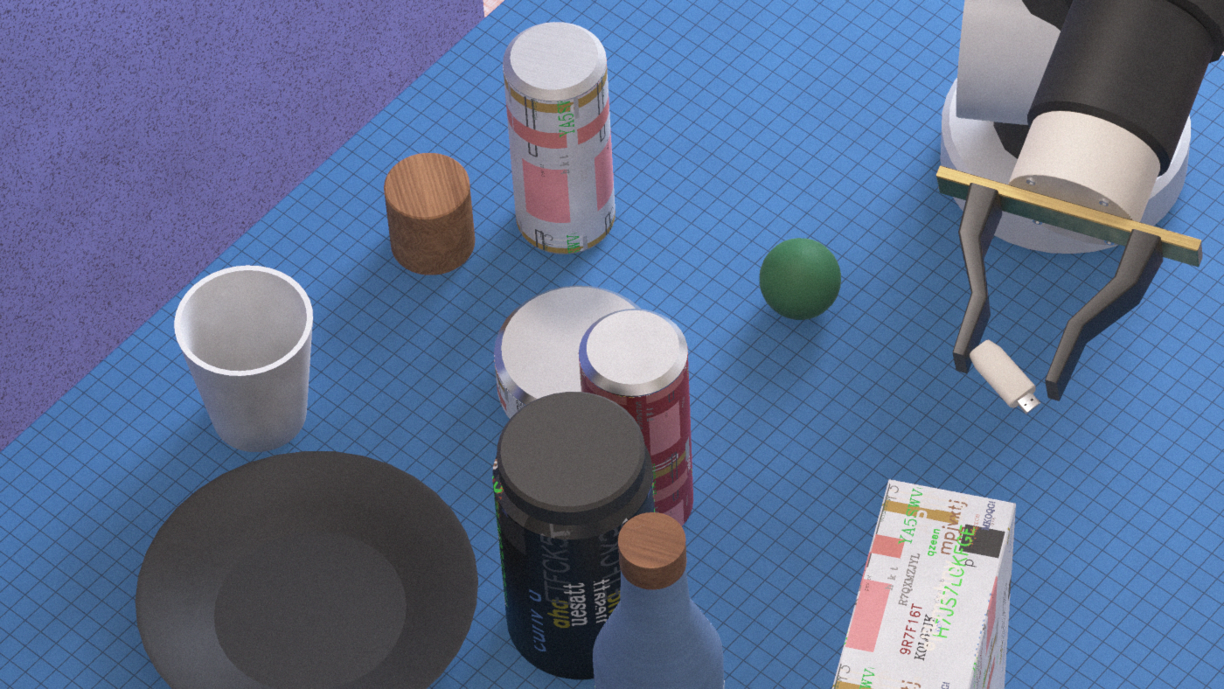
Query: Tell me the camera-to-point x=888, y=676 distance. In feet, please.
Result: 6.3
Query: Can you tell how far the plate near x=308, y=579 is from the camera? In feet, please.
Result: 7.3
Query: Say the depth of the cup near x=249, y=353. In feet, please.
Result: 7.5
